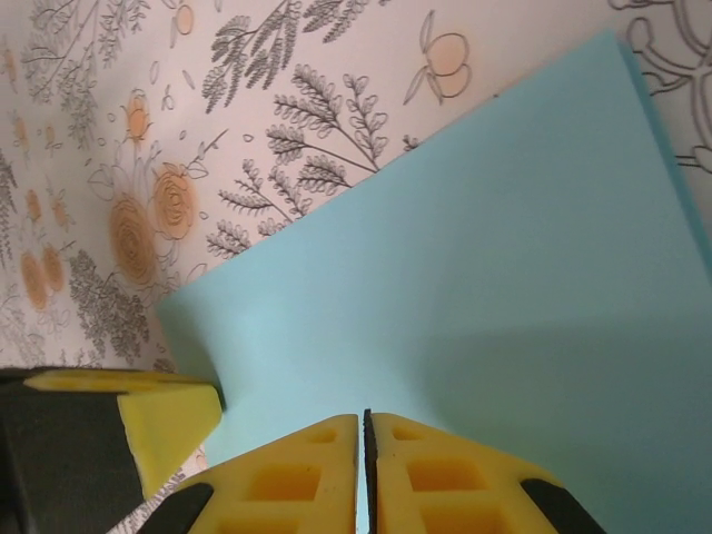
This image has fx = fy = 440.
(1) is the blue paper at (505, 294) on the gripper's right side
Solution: Yes.
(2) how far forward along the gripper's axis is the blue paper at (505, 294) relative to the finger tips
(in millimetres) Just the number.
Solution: 15
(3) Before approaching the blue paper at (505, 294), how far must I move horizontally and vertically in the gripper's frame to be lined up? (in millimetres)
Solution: 32 right, then 25 up
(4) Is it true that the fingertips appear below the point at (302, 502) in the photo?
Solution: No.
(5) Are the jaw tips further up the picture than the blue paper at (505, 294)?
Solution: No.
